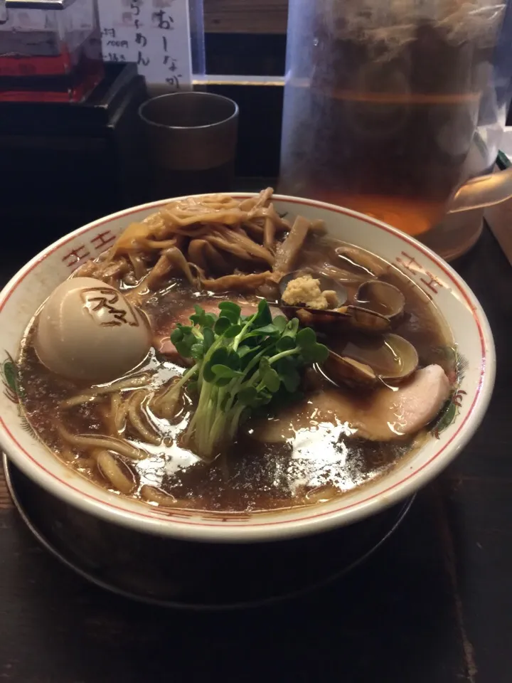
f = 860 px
**The sliced chashu pork @ 365,410: how long? In inches, please. Roughly is fine. Format: JSON**
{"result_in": 4}

**Determine the physical width of the metal cup @ 190,142. In inches, please. Roughly is fine. Format: JSON**
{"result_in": 3}

**I'm trying to figure out if the metal cup @ 190,142 or the sliced chashu pork @ 365,410 is closer to the camera. Which? Format: JSON**
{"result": "sliced chashu pork"}

